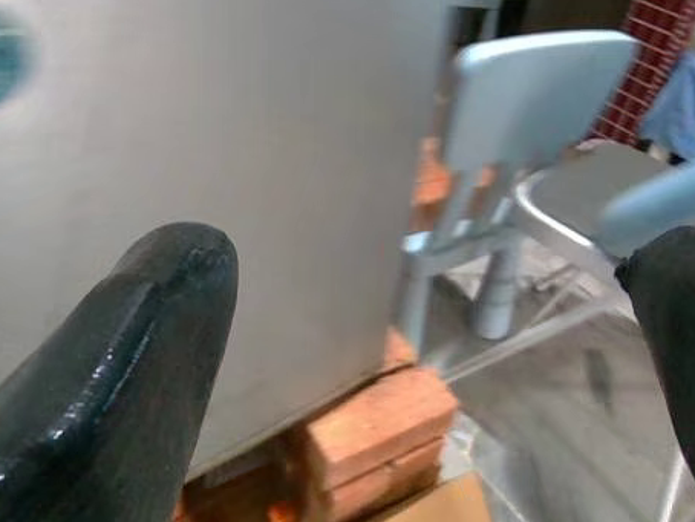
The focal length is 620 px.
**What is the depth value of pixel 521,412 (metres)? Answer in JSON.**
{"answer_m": 1.12}

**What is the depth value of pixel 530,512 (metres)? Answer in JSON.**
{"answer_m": 0.98}

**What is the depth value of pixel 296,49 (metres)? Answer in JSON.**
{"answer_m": 0.49}

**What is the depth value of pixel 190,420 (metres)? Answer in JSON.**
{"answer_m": 0.09}

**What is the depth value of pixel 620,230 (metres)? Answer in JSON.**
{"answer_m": 0.78}

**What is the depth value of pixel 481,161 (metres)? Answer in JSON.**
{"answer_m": 0.87}

